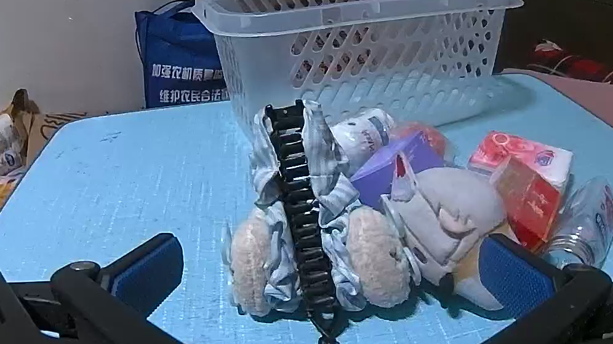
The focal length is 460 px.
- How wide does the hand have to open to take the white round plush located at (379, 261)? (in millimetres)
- 26 millimetres
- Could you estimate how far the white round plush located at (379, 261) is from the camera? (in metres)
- 0.213 metres
